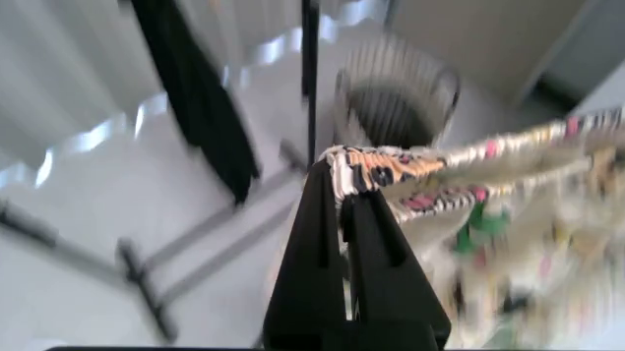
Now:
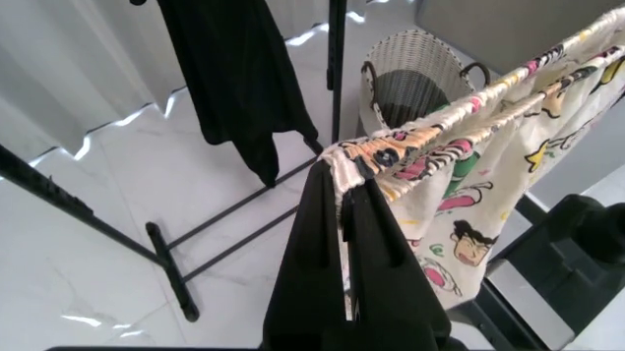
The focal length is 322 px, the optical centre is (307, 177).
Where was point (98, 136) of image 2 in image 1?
[61, 151]
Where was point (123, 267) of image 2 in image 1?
[92, 291]
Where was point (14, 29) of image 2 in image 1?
out of view
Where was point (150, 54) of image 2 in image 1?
[116, 65]
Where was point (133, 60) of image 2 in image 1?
[98, 71]
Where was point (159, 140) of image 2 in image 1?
[129, 154]
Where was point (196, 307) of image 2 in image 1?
[173, 328]
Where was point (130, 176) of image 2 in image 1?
[98, 193]
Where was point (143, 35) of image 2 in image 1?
[108, 46]
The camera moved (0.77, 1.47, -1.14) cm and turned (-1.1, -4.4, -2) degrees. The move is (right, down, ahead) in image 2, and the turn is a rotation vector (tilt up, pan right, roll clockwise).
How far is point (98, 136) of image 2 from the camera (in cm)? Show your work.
Match in image 1: (61, 151)
Lens distortion: small
Corrected for the turn = (61, 151) rotated by (1.1, 4.4, 2) degrees = (99, 139)
Parallax in y = 139 - 136 = 3 px, too small to triangulate
Depth by eye: about 140.0 cm
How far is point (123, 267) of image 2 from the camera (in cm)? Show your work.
Match in image 1: (92, 291)
Lens distortion: small
Corrected for the turn = (92, 291) rotated by (1.1, 4.4, 2) degrees = (124, 272)
Parallax in y = 272 - 267 = 5 px, too small to triangulate
Depth by eye: about 112.3 cm
